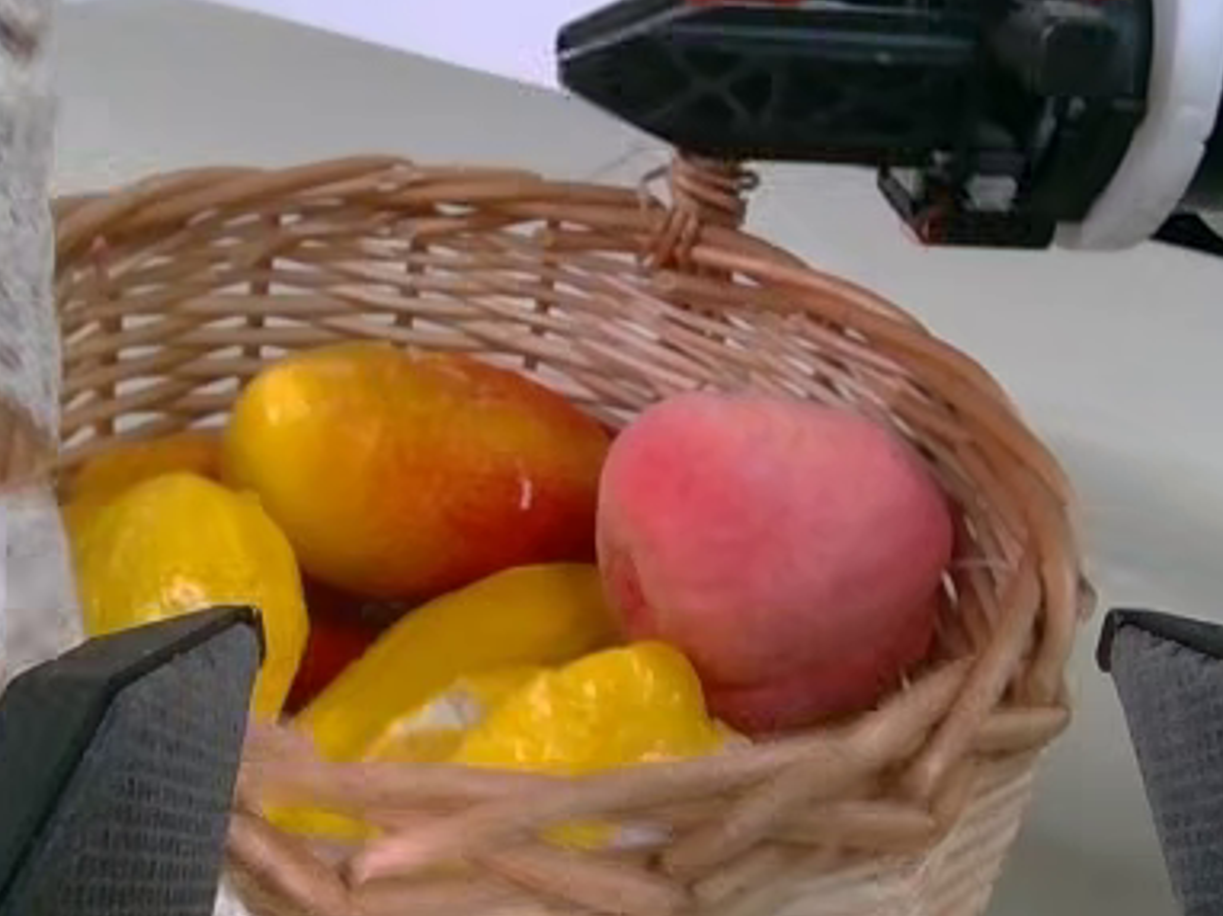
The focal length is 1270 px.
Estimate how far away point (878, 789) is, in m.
0.143
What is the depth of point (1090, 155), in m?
0.235
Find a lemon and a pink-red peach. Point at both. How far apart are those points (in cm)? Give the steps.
Lemon: at (180, 542), depth ≈ 21.5 cm
Pink-red peach: at (773, 526), depth ≈ 21.5 cm
Offset across the image ≈ 10.1 cm
Depth offset = 21.5 - 21.5 = 0.0 cm
Total distance = sqrt(offset across the image^2 + depth offset^2) = sqrt(10.1^2 + 0.0^2) = 10.1 cm
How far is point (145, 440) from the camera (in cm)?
26.9
